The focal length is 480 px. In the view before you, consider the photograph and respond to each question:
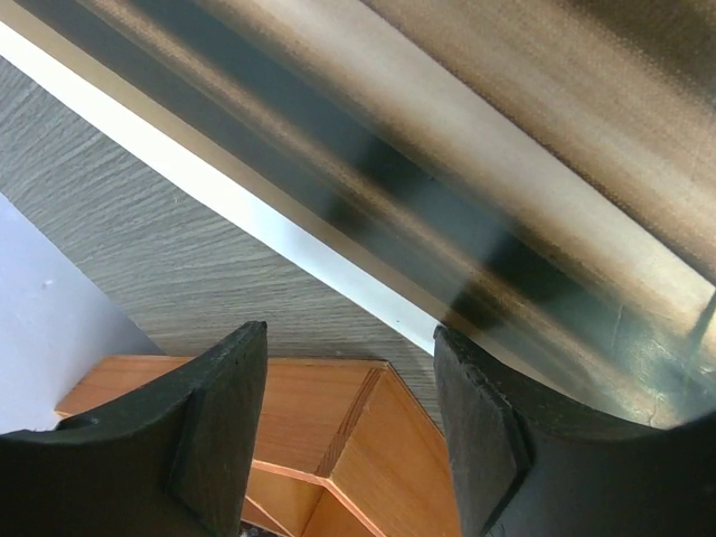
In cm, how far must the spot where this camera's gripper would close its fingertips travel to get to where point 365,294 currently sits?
1.4

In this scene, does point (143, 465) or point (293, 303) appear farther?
point (293, 303)

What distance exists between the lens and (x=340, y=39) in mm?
100

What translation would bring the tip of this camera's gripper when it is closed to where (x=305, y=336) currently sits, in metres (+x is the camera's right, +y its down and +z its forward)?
(-0.019, 0.009, 0.048)

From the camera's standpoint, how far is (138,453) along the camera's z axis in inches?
2.41

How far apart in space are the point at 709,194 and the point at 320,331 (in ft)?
0.438

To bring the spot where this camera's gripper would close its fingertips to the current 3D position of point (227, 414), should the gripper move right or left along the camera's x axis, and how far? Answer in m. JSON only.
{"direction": "left", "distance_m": 0.025}

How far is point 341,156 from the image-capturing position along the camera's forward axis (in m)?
0.121

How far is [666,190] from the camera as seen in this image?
0.092 metres

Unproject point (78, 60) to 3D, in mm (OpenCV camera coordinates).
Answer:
(-81, -60, 139)

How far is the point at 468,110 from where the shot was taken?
98 millimetres

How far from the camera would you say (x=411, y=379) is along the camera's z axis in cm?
18.5

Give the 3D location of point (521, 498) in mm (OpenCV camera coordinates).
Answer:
(24, 34, 71)

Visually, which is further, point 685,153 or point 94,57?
point 94,57

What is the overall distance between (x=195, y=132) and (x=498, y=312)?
101mm

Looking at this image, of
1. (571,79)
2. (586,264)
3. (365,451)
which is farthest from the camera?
(365,451)

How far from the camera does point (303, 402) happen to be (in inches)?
7.41

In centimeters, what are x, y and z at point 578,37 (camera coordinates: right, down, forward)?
(3.7, -3.8, 8.0)

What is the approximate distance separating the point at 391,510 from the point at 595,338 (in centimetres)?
9.7

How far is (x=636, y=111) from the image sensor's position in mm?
84

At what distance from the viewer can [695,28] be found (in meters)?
0.073

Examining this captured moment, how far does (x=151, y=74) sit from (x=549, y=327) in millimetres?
128

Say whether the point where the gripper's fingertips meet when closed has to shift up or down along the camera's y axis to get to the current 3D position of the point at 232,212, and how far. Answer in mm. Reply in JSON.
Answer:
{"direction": "up", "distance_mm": 37}

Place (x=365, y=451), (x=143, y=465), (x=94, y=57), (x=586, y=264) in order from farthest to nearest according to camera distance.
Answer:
(x=365, y=451) → (x=94, y=57) → (x=586, y=264) → (x=143, y=465)

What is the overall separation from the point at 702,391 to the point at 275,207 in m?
0.128

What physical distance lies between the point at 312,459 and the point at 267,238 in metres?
0.076

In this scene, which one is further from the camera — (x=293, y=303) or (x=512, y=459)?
(x=293, y=303)
